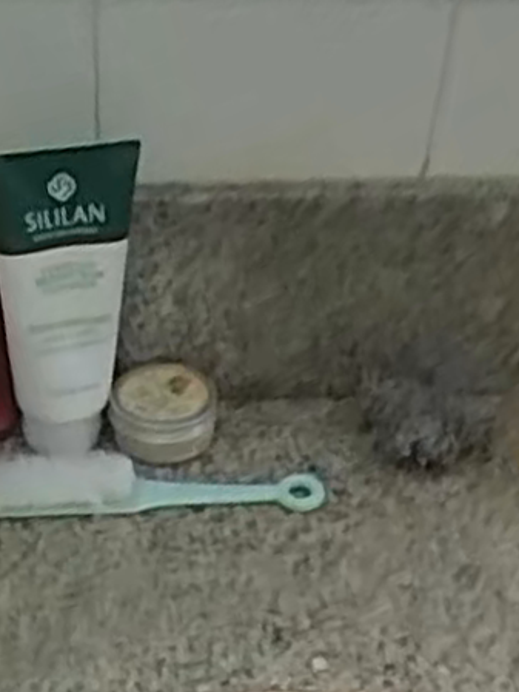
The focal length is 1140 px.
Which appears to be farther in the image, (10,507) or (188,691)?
(10,507)

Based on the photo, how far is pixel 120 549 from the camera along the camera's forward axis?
2.147 ft

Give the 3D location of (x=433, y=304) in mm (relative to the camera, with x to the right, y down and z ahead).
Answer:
(110, -25, 750)

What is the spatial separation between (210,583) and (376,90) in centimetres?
30.2

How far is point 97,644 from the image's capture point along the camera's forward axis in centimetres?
59.5

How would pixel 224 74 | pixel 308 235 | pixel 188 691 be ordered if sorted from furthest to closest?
pixel 308 235 > pixel 224 74 > pixel 188 691

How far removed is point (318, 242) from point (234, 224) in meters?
0.053

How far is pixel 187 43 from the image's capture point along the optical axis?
632mm

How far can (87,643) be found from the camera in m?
0.594

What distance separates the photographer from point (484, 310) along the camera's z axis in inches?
29.77

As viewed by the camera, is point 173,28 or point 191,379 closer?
point 173,28

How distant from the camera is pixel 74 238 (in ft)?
2.145

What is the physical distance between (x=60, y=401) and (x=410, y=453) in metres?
0.218

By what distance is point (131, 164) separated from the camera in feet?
2.173

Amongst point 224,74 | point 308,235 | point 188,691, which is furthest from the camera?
point 308,235

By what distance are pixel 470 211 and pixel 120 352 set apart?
0.231m

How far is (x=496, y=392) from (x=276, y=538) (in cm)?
20.6

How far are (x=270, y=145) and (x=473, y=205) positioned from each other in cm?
12.9

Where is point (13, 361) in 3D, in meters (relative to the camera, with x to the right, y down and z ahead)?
(-0.150, 0.009, 0.688)

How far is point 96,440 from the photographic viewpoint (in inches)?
28.25

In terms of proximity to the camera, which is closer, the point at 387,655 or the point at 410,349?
the point at 387,655

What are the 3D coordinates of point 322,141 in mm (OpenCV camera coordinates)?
(36, -119, 702)

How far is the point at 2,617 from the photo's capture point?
1.965 ft
